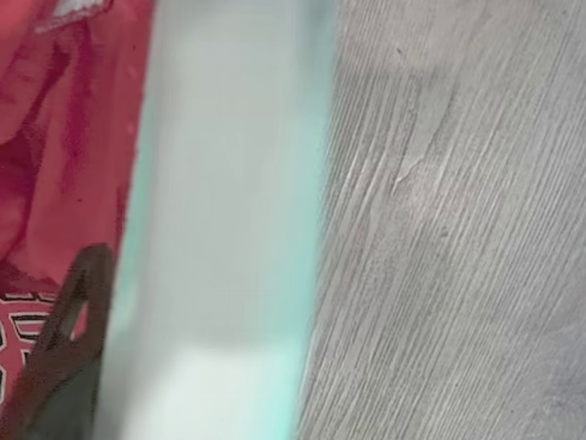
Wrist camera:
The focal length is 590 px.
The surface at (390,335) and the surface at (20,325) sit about 27.3 centimeters from each other.
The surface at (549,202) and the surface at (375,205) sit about 10.0 centimeters from each other.
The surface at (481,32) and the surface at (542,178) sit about 9.4 centimeters from each other.
